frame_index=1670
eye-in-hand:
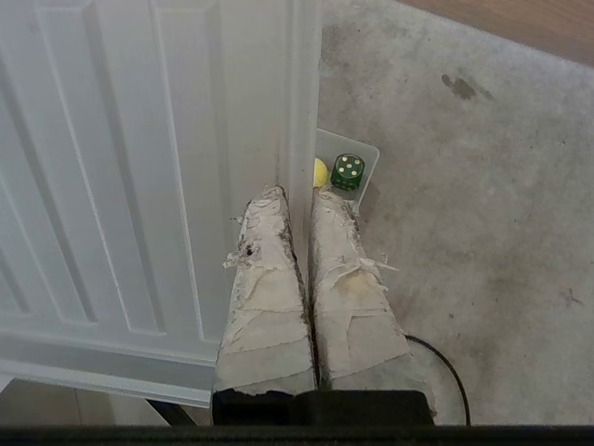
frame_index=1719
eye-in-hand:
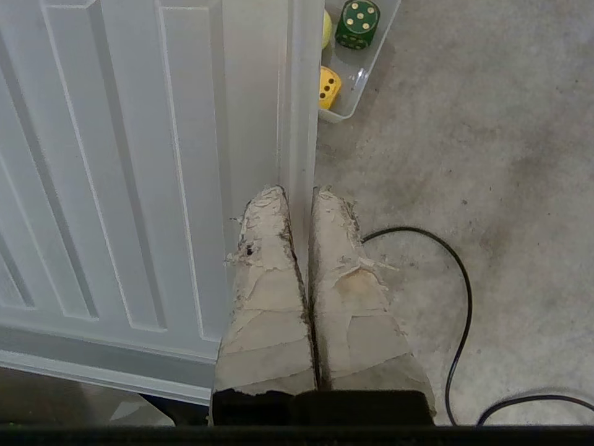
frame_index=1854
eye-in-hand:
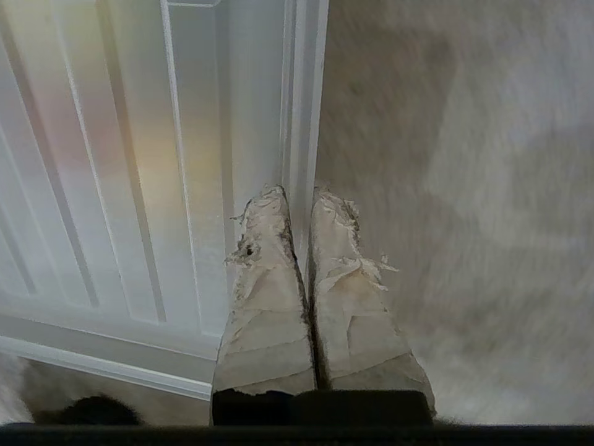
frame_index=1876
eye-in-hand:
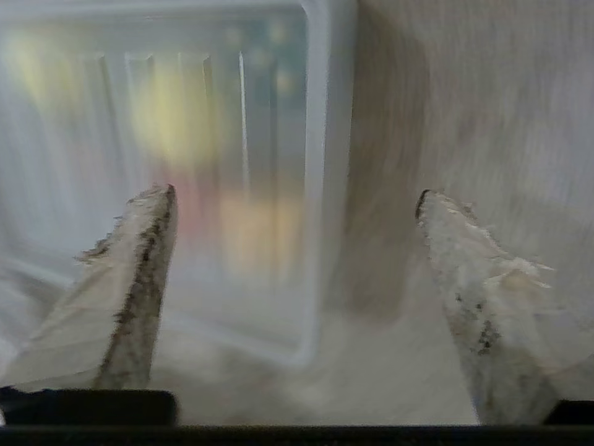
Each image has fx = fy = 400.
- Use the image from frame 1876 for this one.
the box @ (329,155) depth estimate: 26.8 cm
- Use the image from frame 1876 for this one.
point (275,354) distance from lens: 38.3 cm
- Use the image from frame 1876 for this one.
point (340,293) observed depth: 31.8 cm
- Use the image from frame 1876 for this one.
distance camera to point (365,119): 25.1 cm
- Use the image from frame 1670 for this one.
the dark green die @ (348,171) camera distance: 69.1 cm
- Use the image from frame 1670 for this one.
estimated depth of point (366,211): 72.2 cm
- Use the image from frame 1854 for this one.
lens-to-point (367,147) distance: 21.2 cm
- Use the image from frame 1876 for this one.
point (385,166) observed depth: 25.8 cm
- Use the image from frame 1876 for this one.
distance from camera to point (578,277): 24.2 cm
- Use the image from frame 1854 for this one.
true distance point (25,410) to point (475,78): 71.2 cm
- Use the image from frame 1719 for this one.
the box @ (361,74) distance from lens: 58.0 cm
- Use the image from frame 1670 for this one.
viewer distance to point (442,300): 66.9 cm
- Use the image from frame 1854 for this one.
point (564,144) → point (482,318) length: 10.4 cm
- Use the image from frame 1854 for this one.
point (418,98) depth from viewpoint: 19.4 cm
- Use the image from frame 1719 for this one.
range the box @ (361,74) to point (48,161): 50.4 cm
